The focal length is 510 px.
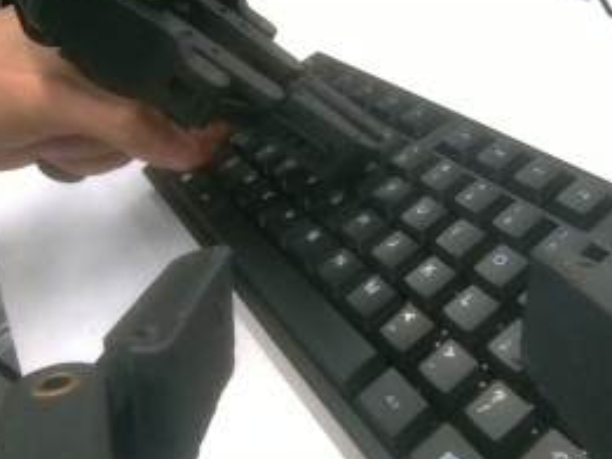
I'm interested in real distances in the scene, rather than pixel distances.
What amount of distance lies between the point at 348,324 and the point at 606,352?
0.108m

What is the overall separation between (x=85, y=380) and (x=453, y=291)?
0.130m

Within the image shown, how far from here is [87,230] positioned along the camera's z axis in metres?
0.291

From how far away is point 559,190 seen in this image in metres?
0.183

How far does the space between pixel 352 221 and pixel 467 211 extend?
4.4cm

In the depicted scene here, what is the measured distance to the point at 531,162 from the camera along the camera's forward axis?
0.627 feet

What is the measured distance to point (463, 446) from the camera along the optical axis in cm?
13.3

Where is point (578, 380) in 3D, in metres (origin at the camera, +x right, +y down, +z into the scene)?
(0.042, 0.024, 0.076)

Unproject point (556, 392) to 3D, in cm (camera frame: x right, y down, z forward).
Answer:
(4.2, 2.7, 8.2)

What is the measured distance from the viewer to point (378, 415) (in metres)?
0.146

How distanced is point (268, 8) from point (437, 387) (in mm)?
376

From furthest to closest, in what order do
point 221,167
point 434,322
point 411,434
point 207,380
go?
point 221,167
point 434,322
point 411,434
point 207,380

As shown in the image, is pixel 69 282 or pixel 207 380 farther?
pixel 69 282

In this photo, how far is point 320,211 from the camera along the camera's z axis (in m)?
0.213

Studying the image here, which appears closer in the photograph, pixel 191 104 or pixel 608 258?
pixel 608 258

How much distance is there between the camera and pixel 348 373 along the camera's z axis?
0.159m

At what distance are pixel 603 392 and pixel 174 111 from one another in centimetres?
15.5

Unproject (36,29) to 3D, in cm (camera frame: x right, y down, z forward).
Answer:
(-9.1, -6.8, 18.0)

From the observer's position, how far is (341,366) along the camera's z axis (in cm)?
16.2

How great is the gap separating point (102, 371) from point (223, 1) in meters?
0.187

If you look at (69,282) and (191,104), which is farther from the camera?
(69,282)

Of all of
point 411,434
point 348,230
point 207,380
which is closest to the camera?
point 207,380

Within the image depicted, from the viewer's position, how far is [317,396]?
163 millimetres
